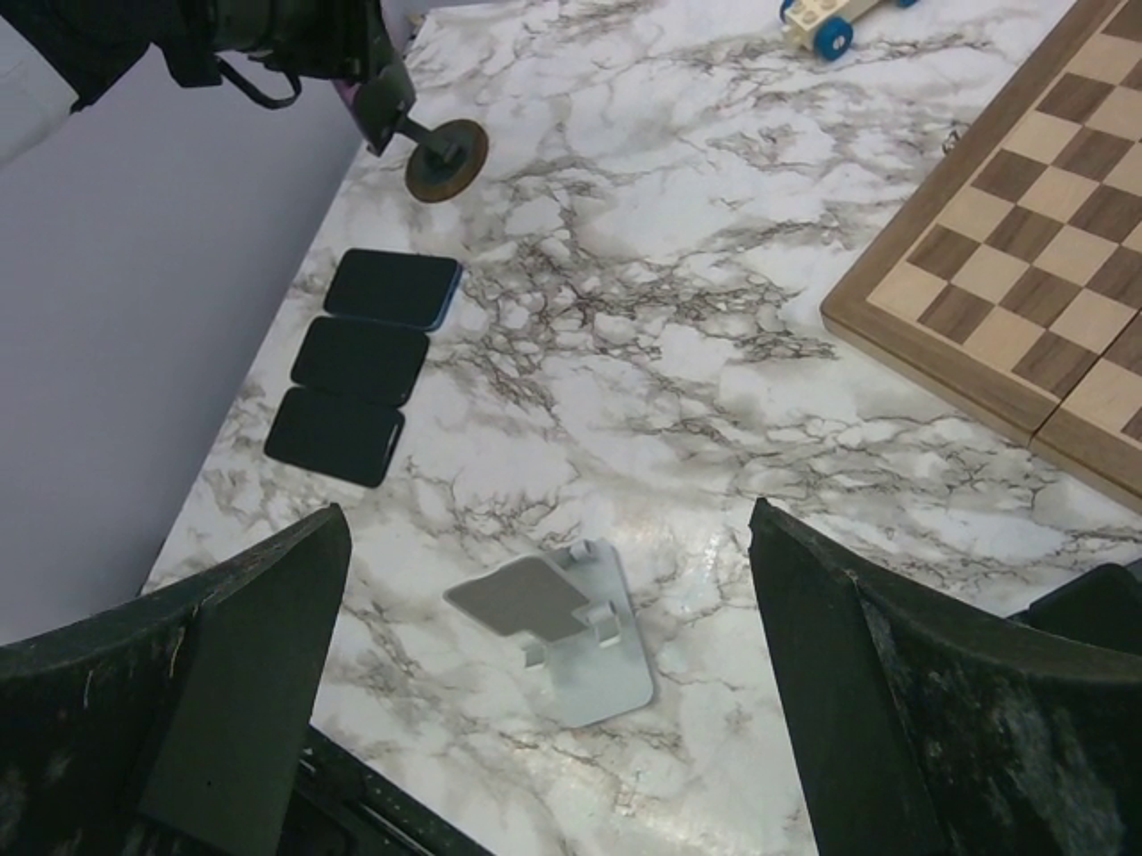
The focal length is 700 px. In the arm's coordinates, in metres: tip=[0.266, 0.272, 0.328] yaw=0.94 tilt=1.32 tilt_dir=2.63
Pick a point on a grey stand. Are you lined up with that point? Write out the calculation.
Grey stand: at (554, 625)
Going straight down, the gripper lands at: (791, 660)
Gap right in the picture ≈ -0.125 m
Gap up in the picture ≈ 0.022 m
Picture right, in the arm's axes = (cos(yaw), sin(yaw)) = (cos(0.94), sin(0.94)) = (0.590, 0.808)
Picture up, in the arm's axes = (-sin(yaw), cos(yaw)) = (-0.808, 0.590)
Move = gap right × picture right + gap up × picture up = -0.125 × (0.590, 0.808) + 0.022 × (-0.808, 0.590) = (-0.092, -0.088) m
Target = tip + move = (0.266, 0.272) + (-0.092, -0.088) = (0.174, 0.184) m
Length of the move = √((-0.092)² + (-0.088)²) = 0.127 m
Lined up (within 0.02 m)? 0.127 ≥ 0.02, so no
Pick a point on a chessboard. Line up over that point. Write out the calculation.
Chessboard: at (1017, 304)
Going straight down, the gripper lands at: (791, 660)
Gap right in the picture ≈ 0.156 m
Gap up in the picture ≈ 0.182 m
Picture right, in the arm's axes = (cos(yaw), sin(yaw)) = (cos(0.94), sin(0.94)) = (0.590, 0.808)
Picture up, in the arm's axes = (-sin(yaw), cos(yaw)) = (-0.808, 0.590)
Move = gap right × picture right + gap up × picture up = 0.156 × (0.590, 0.808) + 0.182 × (-0.808, 0.590) = (-0.055, 0.233) m
Target = tip + move = (0.266, 0.272) + (-0.055, 0.233) = (0.211, 0.505) m
Length of the move = √((-0.055)² + 0.233²) = 0.239 m
Already lined up (within 0.02 m)? 0.239 ≥ 0.02, so no
